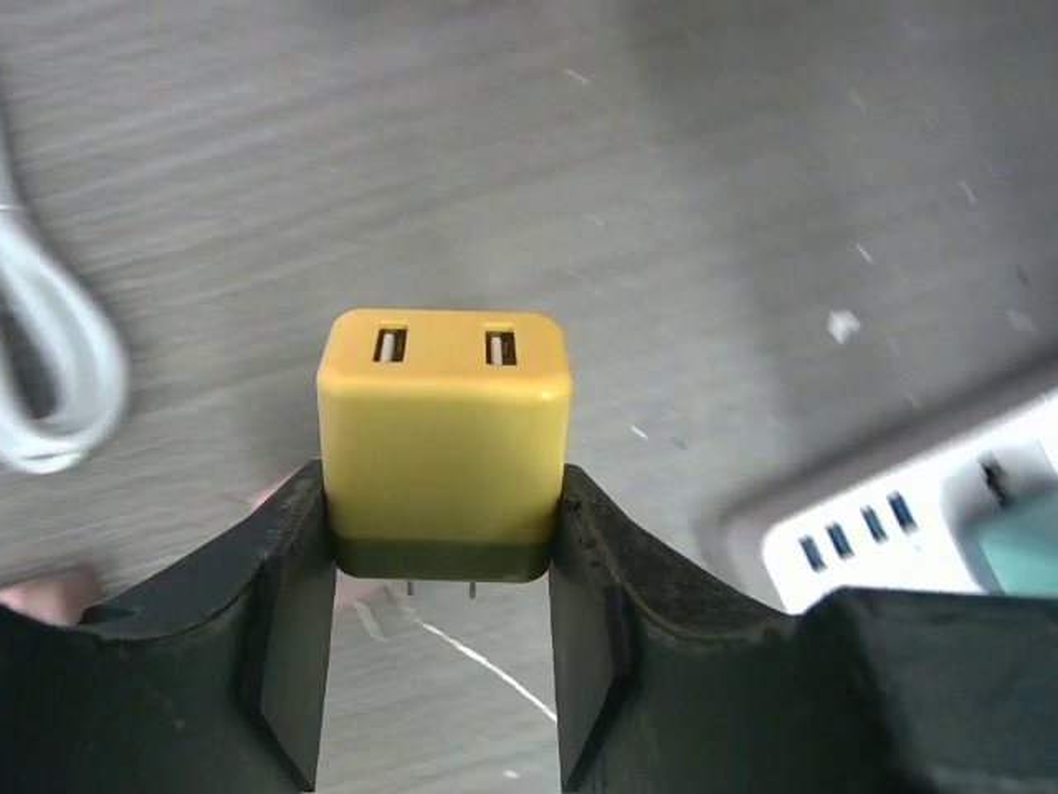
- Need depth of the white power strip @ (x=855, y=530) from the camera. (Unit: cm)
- ~22.2 centimeters
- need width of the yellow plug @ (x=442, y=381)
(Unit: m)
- ~0.039 meters
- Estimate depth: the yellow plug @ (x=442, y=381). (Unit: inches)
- ~4.3 inches
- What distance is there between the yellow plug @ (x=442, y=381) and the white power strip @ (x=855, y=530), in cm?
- ~17.6 centimeters
